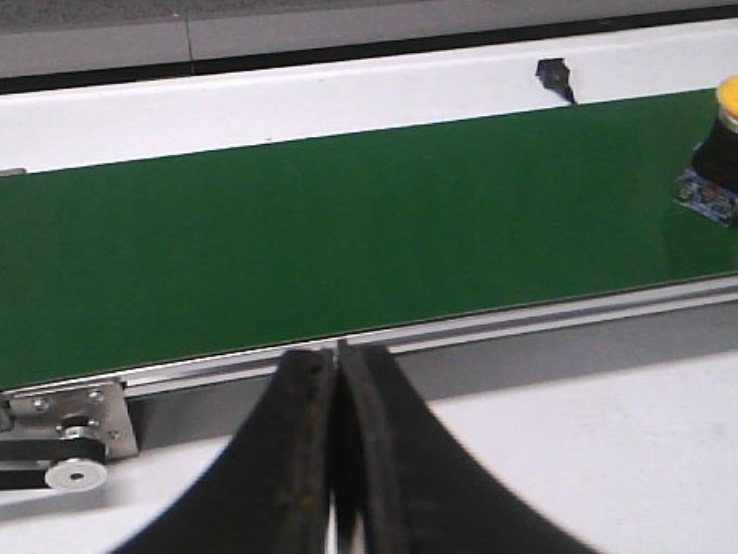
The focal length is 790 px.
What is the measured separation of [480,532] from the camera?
0.071m

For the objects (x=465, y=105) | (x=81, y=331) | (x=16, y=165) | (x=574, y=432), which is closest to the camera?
(x=81, y=331)

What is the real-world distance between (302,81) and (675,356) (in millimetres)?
345

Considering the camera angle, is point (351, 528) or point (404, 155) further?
point (404, 155)

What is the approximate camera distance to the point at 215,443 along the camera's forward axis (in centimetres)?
42.1

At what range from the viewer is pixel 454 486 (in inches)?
3.12

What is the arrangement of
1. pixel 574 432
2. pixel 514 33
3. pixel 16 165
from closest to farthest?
pixel 574 432, pixel 16 165, pixel 514 33

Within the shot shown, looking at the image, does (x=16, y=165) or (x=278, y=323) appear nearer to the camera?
(x=278, y=323)

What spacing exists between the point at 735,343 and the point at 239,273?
289 millimetres

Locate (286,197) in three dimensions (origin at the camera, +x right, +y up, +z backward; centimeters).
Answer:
(-4.6, 4.4, -44.1)

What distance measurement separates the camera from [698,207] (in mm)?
442

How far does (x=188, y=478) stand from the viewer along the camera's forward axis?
0.407 metres

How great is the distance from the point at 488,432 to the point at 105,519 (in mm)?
199

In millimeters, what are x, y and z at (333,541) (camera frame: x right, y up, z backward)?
(-5, -39, -120)

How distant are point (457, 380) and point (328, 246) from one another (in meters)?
0.108

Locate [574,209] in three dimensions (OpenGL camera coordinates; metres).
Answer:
(0.113, 0.038, -0.441)

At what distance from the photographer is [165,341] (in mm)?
376

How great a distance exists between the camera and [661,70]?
65.3cm

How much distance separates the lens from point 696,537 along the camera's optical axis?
1.309ft

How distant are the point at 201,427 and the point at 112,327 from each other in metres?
0.080

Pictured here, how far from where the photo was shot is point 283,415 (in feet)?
0.315

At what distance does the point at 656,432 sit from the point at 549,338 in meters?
0.075

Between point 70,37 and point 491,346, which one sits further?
point 70,37
